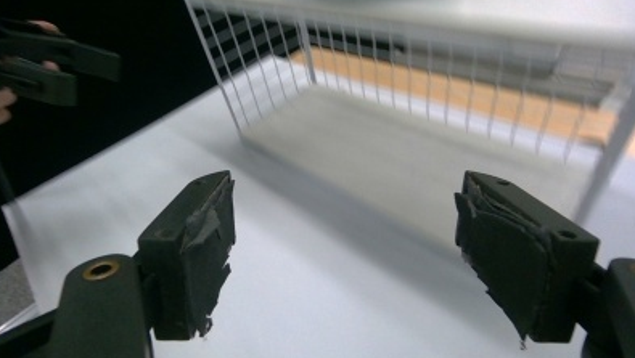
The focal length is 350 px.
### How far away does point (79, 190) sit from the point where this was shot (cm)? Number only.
48.2

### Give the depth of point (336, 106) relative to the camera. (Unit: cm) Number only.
49.0

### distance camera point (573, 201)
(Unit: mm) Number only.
307

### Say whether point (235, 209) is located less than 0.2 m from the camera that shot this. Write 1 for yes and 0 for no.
0

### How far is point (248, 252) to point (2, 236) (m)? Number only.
1.191

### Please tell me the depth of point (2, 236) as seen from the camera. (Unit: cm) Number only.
109.4

